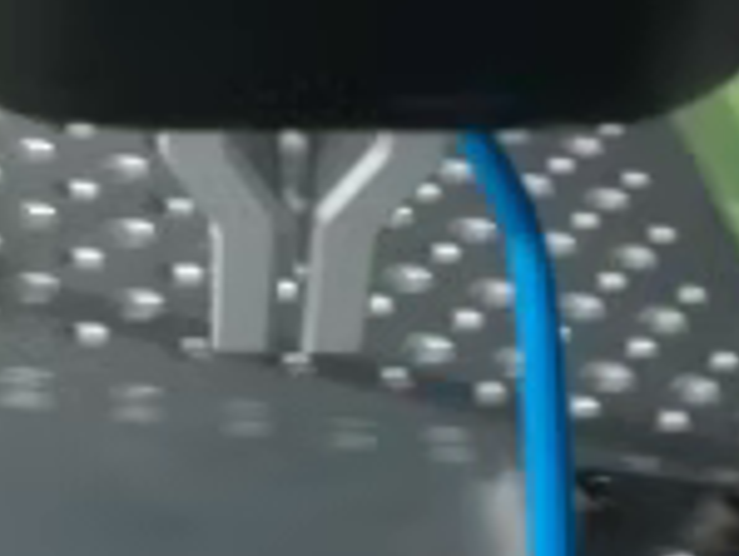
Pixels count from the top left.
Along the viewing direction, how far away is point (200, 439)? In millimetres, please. 255
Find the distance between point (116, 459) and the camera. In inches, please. 10
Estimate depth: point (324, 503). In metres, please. 0.26
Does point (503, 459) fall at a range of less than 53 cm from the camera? Yep
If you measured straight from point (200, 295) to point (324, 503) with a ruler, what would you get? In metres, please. 0.05
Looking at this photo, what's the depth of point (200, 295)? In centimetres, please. 28
